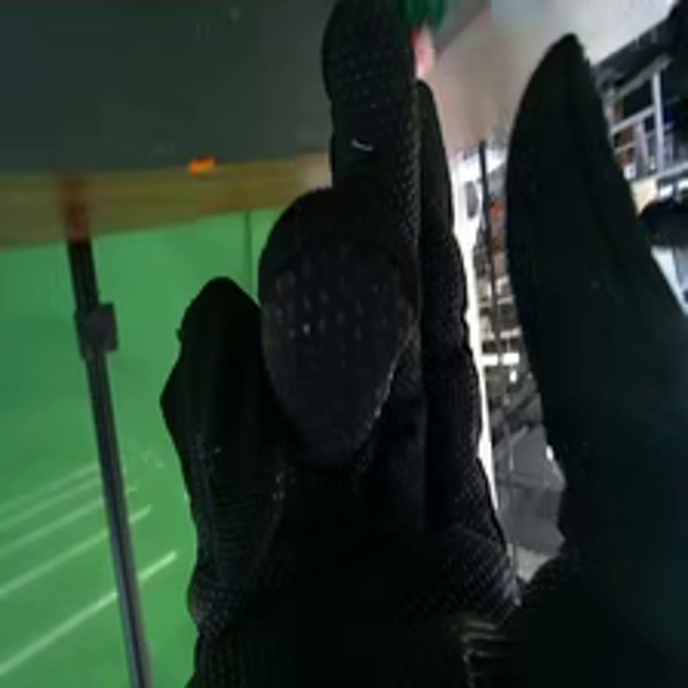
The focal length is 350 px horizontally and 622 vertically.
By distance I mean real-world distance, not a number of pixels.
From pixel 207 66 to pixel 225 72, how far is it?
0.042 ft

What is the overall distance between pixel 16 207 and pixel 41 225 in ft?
0.136

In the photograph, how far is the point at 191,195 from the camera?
13.81 inches

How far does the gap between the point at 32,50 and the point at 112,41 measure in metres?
0.034

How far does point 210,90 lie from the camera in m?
0.228

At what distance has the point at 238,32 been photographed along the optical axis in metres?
0.195

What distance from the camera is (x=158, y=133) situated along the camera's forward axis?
0.249 meters

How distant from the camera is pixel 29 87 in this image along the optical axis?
0.600ft

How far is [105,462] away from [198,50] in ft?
1.004

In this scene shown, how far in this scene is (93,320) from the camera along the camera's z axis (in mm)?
372

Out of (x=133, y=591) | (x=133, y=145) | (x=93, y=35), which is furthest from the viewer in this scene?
(x=133, y=591)

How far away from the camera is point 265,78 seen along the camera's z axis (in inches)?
9.34

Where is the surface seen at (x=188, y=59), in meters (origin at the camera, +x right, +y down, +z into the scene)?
(-0.092, -0.092, 0.200)

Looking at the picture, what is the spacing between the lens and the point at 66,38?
165 mm

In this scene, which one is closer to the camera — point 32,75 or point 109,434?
point 32,75

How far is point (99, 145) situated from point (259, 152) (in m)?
0.126

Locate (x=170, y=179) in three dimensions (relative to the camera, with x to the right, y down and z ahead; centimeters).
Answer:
(-15.9, -8.2, 31.1)

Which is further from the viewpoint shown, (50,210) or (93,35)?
(50,210)

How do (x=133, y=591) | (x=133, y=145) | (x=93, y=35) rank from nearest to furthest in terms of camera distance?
(x=93, y=35) < (x=133, y=145) < (x=133, y=591)

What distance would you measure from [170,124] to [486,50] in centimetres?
26.1

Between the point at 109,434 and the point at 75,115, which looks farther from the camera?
the point at 109,434

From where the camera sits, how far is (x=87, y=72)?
0.606 feet

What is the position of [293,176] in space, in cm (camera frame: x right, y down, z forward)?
(-6.2, -10.7, 39.8)
